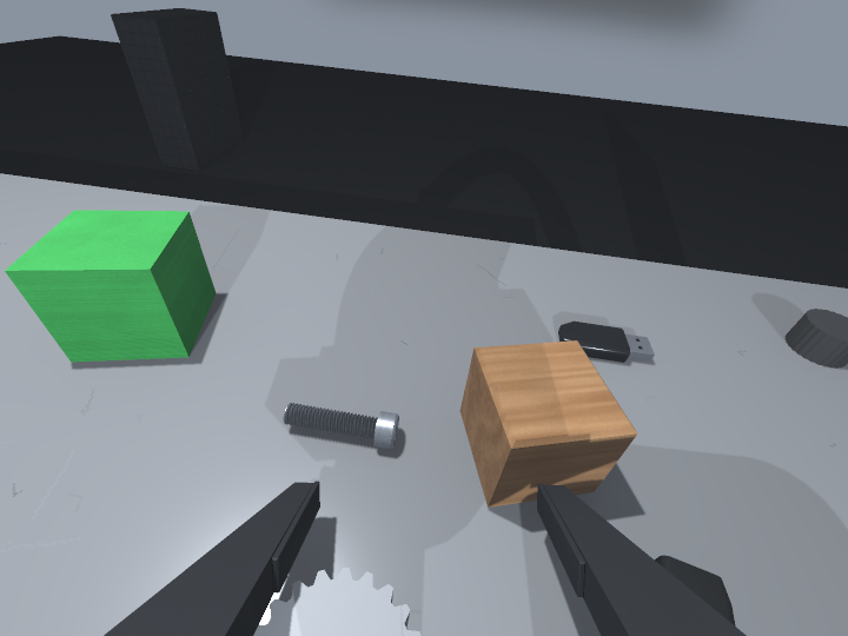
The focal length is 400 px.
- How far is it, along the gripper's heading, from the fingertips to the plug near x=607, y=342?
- about 2.8 in
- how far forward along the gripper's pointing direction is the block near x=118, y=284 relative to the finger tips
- about 1.2 in
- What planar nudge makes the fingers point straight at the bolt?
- left 1.1 in / up 0.5 in
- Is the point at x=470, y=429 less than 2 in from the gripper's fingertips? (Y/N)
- Y
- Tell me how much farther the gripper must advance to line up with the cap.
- about 3.2 in
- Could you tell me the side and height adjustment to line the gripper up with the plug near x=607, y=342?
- right 3.2 in / up 1.3 in
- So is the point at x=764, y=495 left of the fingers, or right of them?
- right
